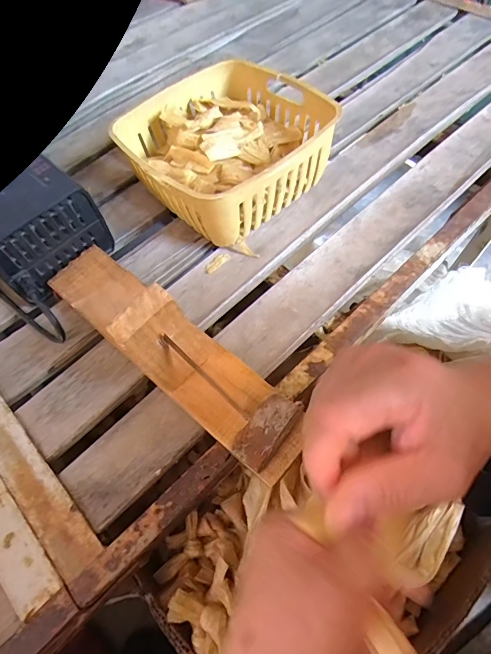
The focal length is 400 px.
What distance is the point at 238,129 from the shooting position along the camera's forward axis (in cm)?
41.5

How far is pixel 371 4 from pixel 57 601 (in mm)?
875

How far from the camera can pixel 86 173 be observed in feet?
1.599

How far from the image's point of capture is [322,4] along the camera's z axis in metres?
0.648

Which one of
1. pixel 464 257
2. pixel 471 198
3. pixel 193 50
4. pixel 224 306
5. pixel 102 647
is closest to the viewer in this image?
pixel 224 306

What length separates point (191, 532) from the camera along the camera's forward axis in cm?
37.9

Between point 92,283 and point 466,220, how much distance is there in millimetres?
384

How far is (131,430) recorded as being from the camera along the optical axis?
337mm

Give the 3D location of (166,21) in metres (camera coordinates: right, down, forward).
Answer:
(-0.127, -0.493, 0.642)

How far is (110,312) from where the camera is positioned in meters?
0.355

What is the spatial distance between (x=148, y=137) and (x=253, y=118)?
0.387ft

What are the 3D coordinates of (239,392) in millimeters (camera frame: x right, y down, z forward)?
(-5, 52, 318)

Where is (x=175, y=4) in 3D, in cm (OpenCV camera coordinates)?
(-11.7, -53.8, 66.4)

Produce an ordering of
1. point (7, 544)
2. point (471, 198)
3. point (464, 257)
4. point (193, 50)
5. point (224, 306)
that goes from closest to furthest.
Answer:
point (7, 544)
point (224, 306)
point (471, 198)
point (193, 50)
point (464, 257)

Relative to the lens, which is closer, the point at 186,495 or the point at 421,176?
the point at 186,495

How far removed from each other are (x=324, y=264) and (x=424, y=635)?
34.8 centimetres

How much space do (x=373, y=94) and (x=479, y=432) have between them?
48.5cm

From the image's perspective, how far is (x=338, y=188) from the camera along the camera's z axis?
44.1cm

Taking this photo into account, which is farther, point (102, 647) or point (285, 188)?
point (102, 647)

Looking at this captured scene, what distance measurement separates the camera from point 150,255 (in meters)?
0.414

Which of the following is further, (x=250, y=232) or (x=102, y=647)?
(x=102, y=647)

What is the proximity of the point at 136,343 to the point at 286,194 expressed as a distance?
247 millimetres

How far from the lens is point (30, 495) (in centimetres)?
31.3
